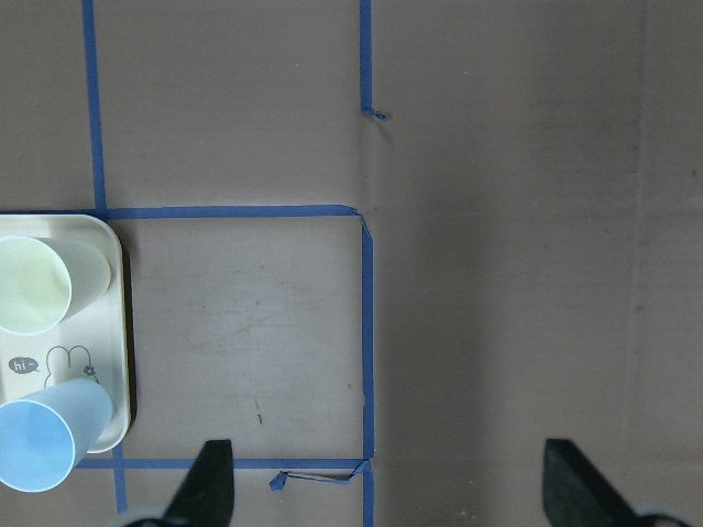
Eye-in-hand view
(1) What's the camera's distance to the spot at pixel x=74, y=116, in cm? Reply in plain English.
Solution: It's roughly 45.0 cm from the lens.
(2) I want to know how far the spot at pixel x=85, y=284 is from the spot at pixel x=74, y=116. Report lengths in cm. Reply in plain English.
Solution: Looks like 15.4 cm.
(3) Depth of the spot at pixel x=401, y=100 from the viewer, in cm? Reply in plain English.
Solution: I'd say 44.1 cm.
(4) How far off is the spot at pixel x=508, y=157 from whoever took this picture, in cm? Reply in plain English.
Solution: I'd say 44.5 cm.
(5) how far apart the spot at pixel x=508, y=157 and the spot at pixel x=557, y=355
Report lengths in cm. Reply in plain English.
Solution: ~18.6 cm
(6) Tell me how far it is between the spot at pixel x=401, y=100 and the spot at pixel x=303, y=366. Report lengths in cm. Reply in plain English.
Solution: It's about 25.5 cm.
